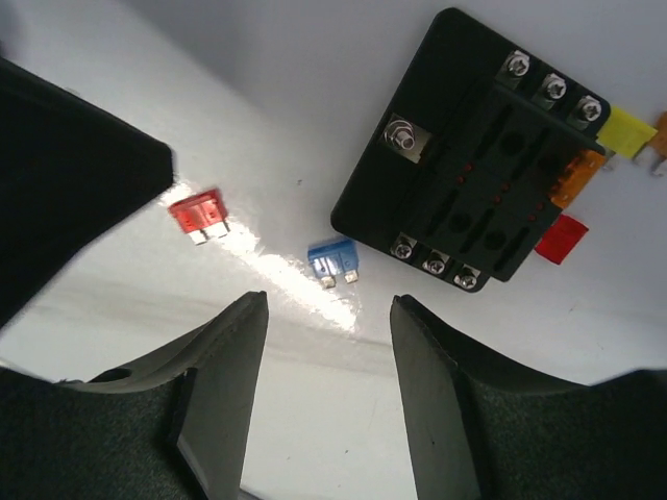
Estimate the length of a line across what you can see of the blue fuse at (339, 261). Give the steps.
Physical size: about 1.9 cm
Edge pixels: (313, 268), (358, 257)
Size in the image = sqrt((358 - 313)^2 + (268 - 257)^2) = 46 px
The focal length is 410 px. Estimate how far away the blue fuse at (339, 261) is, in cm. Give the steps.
Distance from the camera = focal length * physical size / size in the image = 410 * 1.9 / 46 = 16.9 cm
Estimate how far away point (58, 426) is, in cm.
4.2
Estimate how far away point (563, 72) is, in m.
0.140
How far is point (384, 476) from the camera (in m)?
0.229
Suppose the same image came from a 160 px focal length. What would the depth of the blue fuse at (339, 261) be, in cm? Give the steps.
Distance from the camera = focal length * physical size / size in the image = 160 * 1.9 / 46 = 6.6 cm
